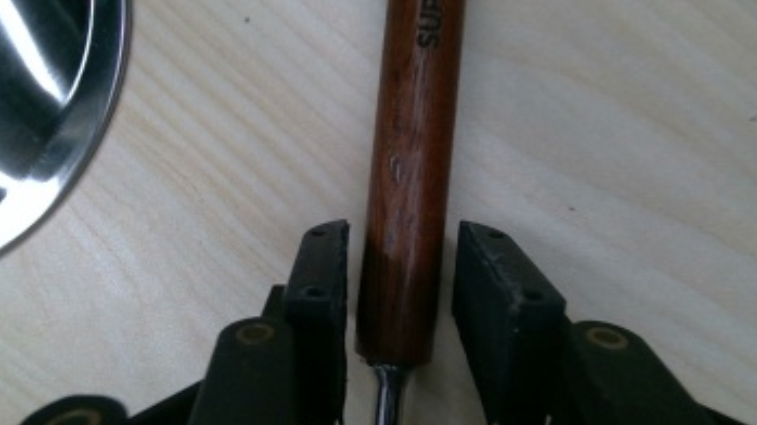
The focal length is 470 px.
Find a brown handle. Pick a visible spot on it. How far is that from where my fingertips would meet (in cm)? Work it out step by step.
Where the fingertips would meet: pixel (392, 250), depth ≈ 11.2 cm
Brown handle: pixel (413, 148), depth ≈ 8.8 cm
Forward = object depth - fingertip depth = 8.8 - 11.2 = -2.4 cm
Right of the fingertips ≈ 0.2 cm
Down from the fingertips ≈ -2.1 cm
Straight-line distance = √(forward² + right² + down²) = √((-2.4)² + 0.2² + (-2.1)²) = 3.2 cm
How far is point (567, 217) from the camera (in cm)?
11.8
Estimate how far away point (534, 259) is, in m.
0.118
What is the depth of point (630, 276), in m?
0.117
